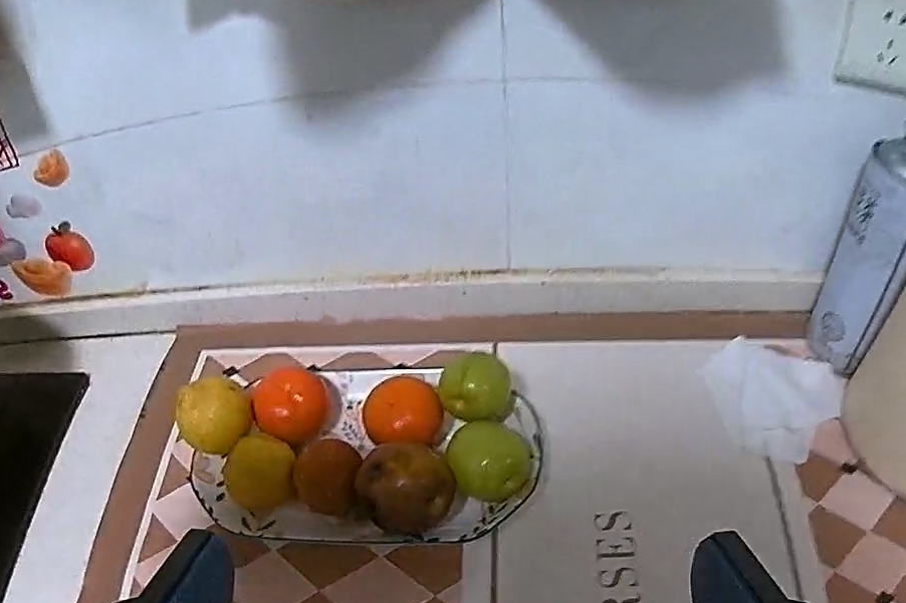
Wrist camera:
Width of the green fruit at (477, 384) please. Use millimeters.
Something like 54 mm.
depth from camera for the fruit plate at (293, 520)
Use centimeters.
It's 44.5 cm away.
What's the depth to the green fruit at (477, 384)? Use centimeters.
The depth is 44.6 cm.
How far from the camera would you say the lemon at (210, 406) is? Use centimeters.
Approximately 44.0 cm.
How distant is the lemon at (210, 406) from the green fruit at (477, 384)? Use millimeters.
About 201 mm.
